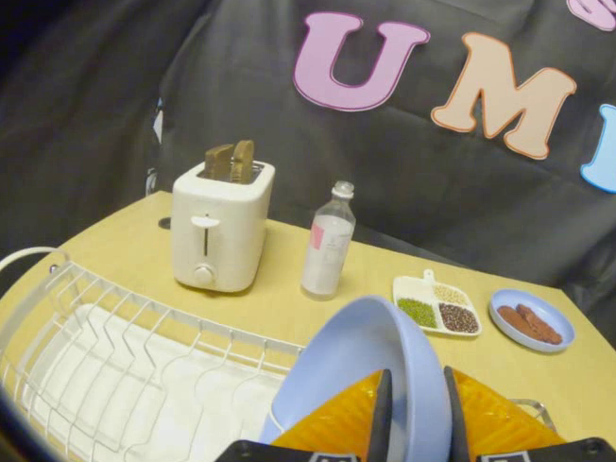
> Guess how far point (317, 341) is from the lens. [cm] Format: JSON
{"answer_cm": 24.6}
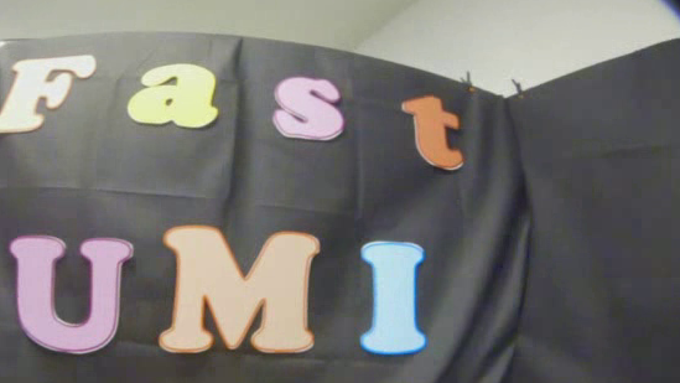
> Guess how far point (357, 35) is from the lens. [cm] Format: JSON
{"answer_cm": 291.2}
